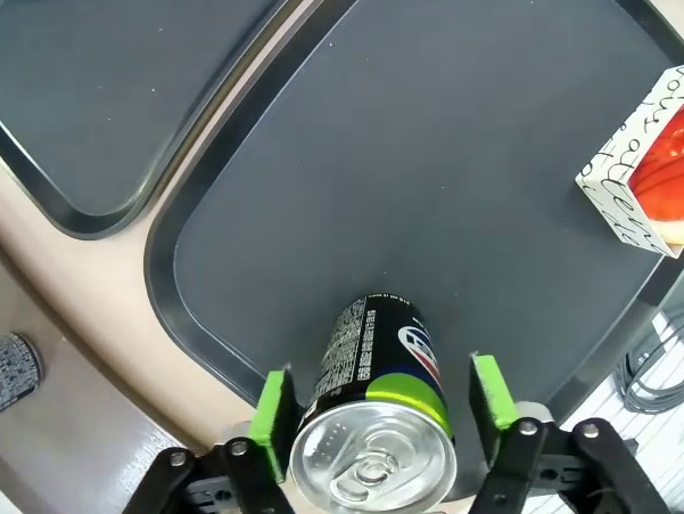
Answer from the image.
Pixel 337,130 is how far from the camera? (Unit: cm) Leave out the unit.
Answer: 21
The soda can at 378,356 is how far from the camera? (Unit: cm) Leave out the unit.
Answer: 14
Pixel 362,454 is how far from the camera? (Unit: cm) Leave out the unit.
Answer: 11
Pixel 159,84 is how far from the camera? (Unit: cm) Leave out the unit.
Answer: 21
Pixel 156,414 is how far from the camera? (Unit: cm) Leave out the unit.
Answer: 25
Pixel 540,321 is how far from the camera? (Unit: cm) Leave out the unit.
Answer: 22
